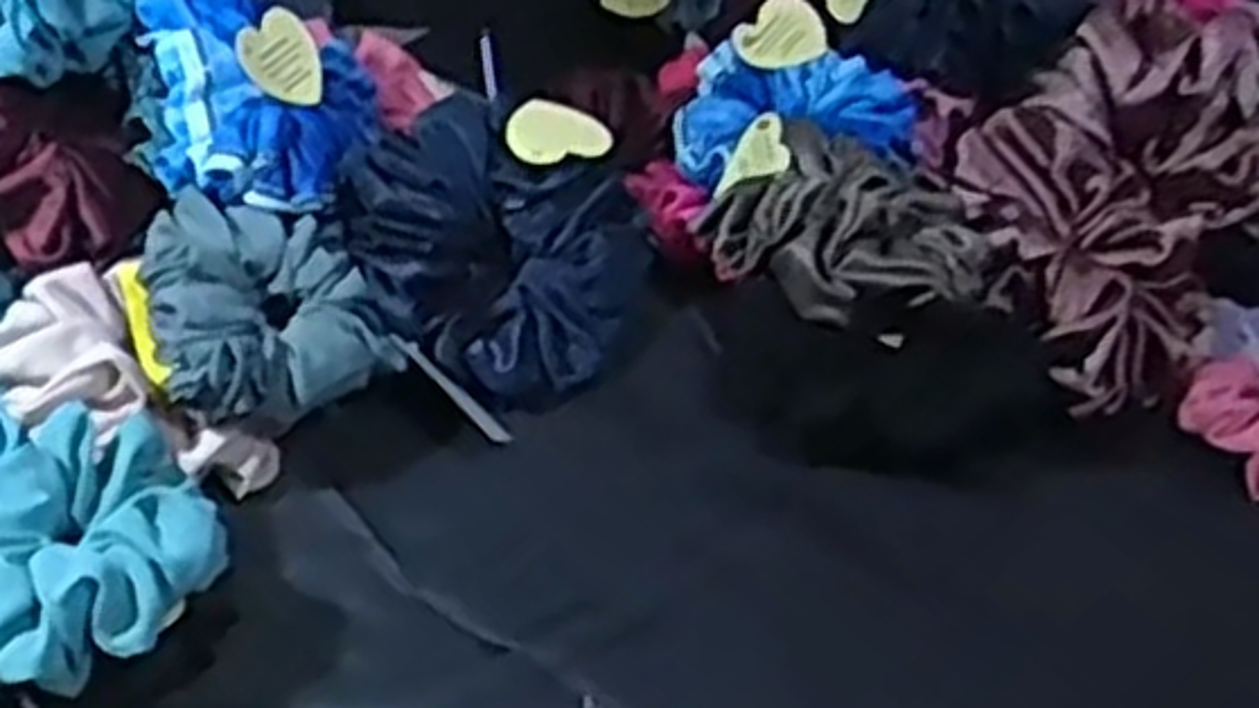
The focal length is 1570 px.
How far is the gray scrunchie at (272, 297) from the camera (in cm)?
61.8
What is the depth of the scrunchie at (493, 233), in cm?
68.1
